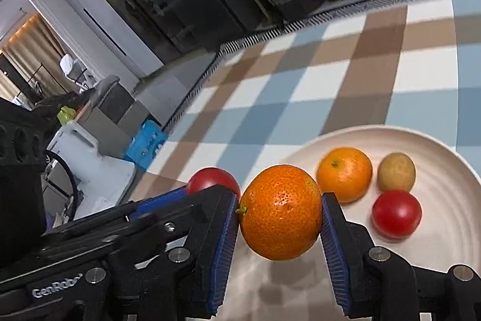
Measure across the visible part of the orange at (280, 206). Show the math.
Real size ~ 4.0 cm
Edge pixels: (280, 164), (280, 260)
Size in the image = 260 - 164 = 96 px
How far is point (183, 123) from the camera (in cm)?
48.6
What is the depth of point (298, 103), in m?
0.34
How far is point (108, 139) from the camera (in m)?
1.18
